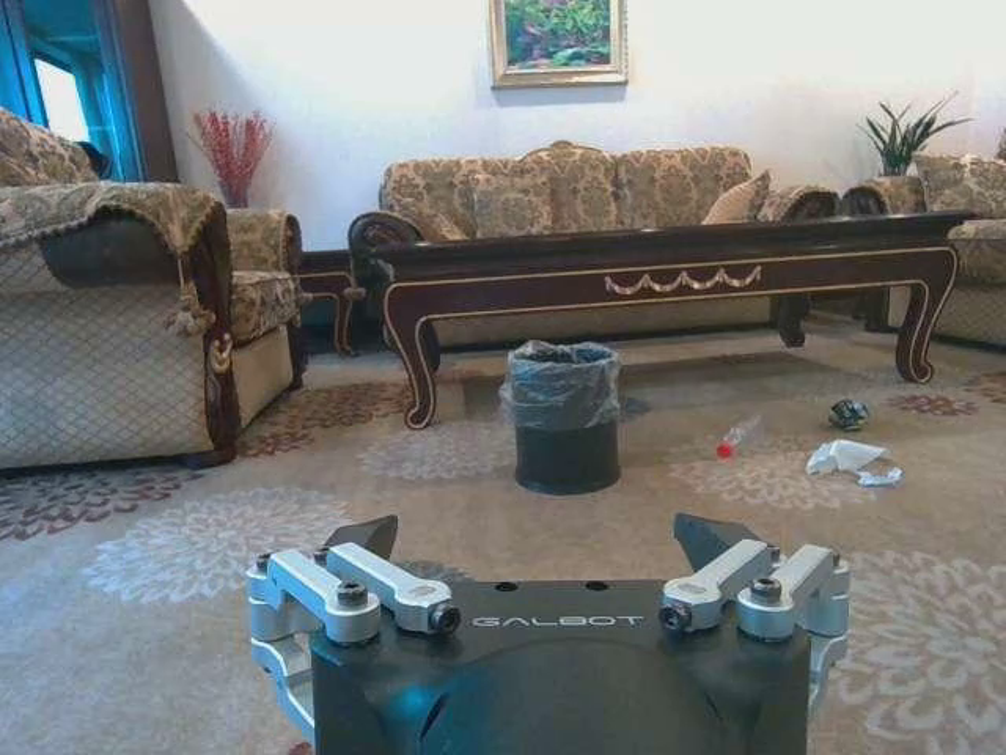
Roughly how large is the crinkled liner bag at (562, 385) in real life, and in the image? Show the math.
Physical size: about 22.7 cm
Edge pixels: (503, 384), (617, 387)
Size in pixels = sqrt((617 - 503)^2 + (387 - 384)^2) = 114 px
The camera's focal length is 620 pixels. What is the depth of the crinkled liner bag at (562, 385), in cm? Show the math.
Distance = focal length * physical size / size in pixels = 620 * 22.7 / 114 = 123.5 cm
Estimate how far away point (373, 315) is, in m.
3.000
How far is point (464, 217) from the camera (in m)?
3.347
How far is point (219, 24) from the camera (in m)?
3.355
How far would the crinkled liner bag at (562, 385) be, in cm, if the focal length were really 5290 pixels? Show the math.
Distance = focal length * physical size / size in pixels = 5290 * 22.7 / 114 = 1053.4 cm
